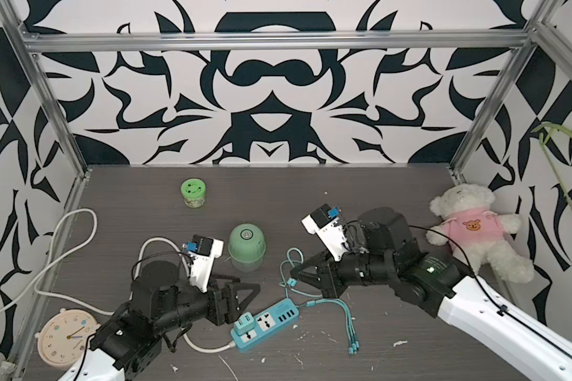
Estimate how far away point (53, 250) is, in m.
1.082
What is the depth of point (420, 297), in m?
0.536
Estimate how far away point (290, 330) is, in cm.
89.8
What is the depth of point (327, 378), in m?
0.842
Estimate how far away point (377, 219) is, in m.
0.574
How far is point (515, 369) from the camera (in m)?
0.482
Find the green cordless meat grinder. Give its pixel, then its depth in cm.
(247, 246), 92.4 cm
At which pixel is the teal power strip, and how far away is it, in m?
(278, 315), 0.894 m
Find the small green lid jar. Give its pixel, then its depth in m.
(192, 189), 1.098 m
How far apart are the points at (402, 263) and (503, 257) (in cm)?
50.1
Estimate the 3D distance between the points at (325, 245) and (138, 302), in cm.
30.6
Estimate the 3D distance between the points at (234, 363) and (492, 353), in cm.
51.4
